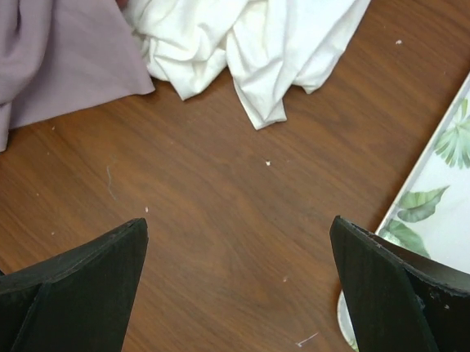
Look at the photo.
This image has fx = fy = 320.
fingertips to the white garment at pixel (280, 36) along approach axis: 23.2 centimetres.
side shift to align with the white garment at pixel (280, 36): Right 4.0 centimetres.
